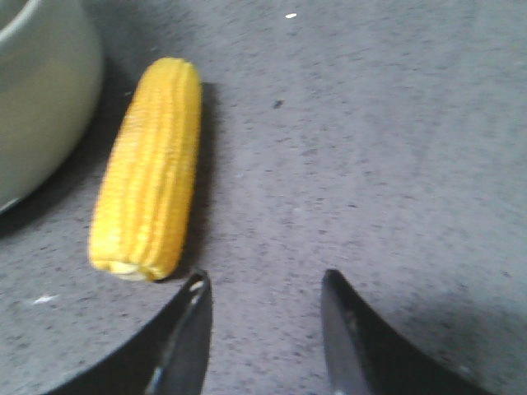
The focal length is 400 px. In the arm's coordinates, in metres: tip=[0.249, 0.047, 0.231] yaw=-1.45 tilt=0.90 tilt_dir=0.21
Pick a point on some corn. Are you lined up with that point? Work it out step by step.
Corn: at (137, 230)
Where the gripper would land if lowered straight down: (297, 358)
Error right in the picture ≈ -0.078 m
Error up in the picture ≈ 0.061 m
Picture right, in the arm's axes = (cos(yaw), sin(yaw)) = (cos(-1.45), sin(-1.45)) = (0.121, -0.993)
Picture up, in the arm's axes = (-sin(yaw), cos(yaw)) = (0.993, 0.121)
Move = error right * picture right + error up * picture up = -0.078 * (0.121, -0.993) + 0.061 * (0.993, 0.121) = (0.051, 0.085) m
New position = tip + move = (0.249, 0.047) + (0.051, 0.085) = (0.300, 0.132) m
Distance to move = sqrt(0.051^2 + 0.085^2) = 0.099 m
Lined up (within 0.02 m)? 0.099 >= 0.02, so no
